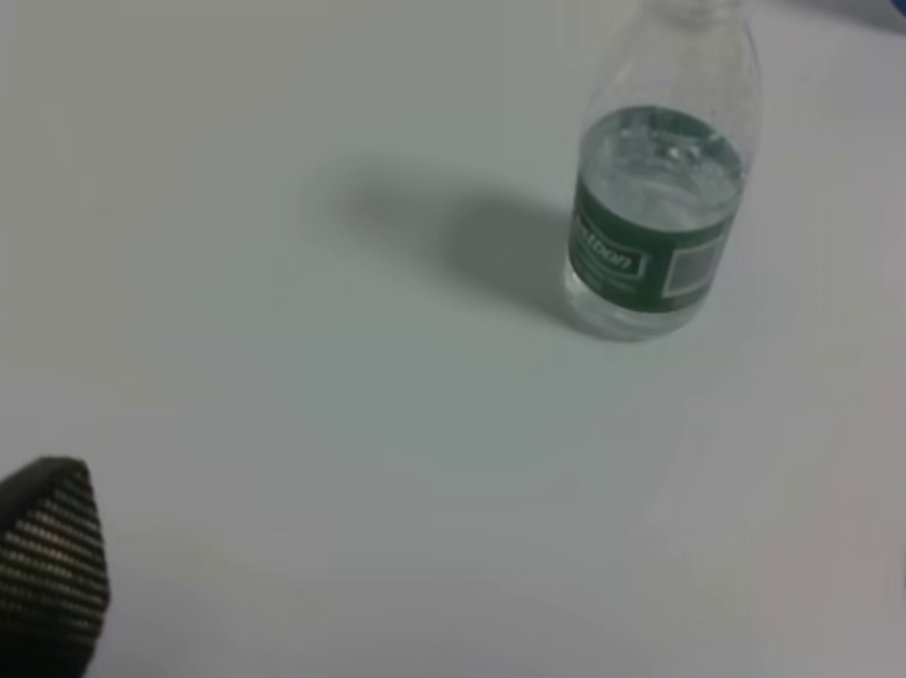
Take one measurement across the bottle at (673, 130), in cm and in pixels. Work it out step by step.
Physical span ≈ 5.7 cm
Edges: (590, 107), (753, 152)
Apparent span = √((753 - 590)² + (152 - 107)²) = 169 px
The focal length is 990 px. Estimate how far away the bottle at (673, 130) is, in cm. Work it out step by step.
Distance from the camera = focal length × physical span / apparent span = 990 × 5.7 / 169 = 33.4 cm
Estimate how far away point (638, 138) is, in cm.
33.8
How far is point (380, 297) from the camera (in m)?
0.43
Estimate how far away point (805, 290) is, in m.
0.42
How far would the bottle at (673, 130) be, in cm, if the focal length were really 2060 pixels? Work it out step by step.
Distance from the camera = focal length × physical span / apparent span = 2060 × 5.7 / 169 = 69.5 cm
